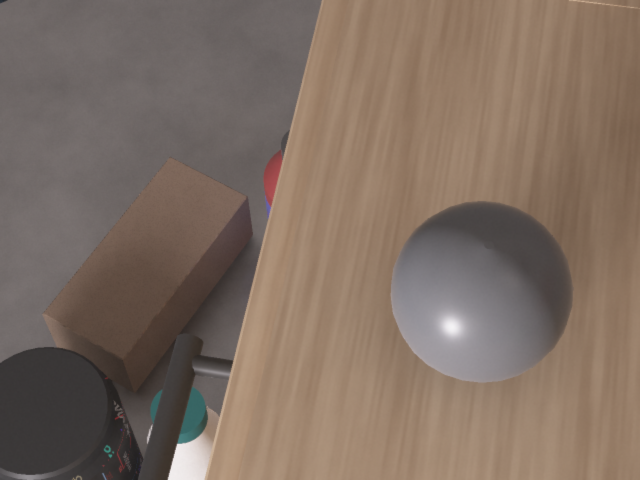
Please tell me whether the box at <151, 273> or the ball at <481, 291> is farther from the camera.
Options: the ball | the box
the box
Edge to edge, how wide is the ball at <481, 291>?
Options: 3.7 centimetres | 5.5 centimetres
5.5 centimetres
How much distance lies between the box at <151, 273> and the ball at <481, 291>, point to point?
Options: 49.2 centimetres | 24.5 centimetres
49.2 centimetres
